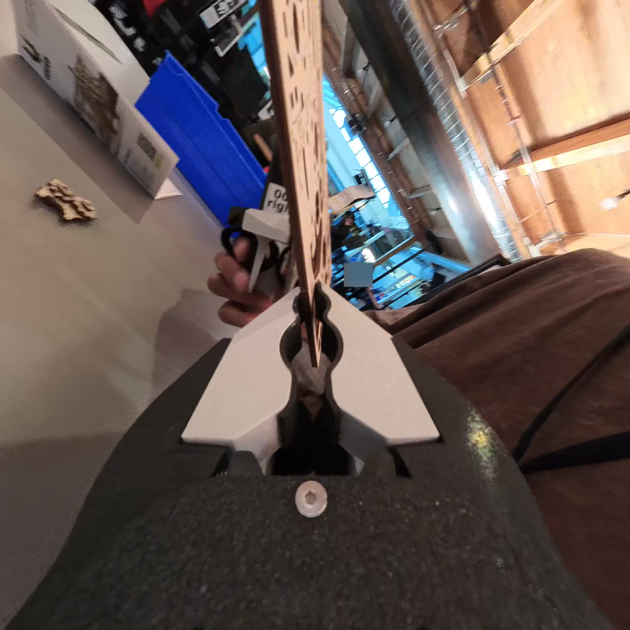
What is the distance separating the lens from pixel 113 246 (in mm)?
227

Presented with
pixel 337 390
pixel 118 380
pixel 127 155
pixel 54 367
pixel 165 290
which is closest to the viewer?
pixel 337 390

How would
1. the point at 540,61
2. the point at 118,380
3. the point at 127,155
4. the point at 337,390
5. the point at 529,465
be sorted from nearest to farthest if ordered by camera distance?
the point at 337,390 → the point at 118,380 → the point at 529,465 → the point at 127,155 → the point at 540,61

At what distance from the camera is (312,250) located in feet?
0.392

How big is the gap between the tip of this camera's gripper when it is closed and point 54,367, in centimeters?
14.5

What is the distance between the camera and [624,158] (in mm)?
2508

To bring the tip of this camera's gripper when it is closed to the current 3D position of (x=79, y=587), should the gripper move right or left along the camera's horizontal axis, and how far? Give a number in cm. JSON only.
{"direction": "left", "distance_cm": 3.6}

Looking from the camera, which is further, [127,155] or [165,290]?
[127,155]

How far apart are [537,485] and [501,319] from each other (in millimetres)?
174

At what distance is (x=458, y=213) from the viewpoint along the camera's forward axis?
13.293 ft

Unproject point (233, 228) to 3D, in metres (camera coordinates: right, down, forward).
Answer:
(-0.065, -0.069, 0.210)

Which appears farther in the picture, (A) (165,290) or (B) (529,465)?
(A) (165,290)

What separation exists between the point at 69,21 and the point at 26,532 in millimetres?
675

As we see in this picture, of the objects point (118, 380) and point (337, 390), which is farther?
point (118, 380)

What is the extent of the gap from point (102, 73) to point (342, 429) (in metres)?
0.350

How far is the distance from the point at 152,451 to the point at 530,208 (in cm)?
494.4

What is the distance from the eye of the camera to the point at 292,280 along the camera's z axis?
203mm

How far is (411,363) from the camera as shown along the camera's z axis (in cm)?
8.6

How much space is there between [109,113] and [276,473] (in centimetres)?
38.8

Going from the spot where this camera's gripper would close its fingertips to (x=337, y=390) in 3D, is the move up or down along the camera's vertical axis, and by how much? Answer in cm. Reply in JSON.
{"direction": "down", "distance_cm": 3.6}

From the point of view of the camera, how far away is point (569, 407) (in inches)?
8.52

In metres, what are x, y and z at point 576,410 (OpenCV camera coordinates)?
(0.210, 0.076, 0.212)

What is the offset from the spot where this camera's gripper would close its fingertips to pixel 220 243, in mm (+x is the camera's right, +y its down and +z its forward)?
(-154, -101, 277)

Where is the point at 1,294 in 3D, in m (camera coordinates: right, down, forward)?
(-0.165, -0.011, 0.139)

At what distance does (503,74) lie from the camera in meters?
3.030

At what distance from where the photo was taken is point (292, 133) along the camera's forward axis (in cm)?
8.2

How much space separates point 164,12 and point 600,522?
3.317 metres
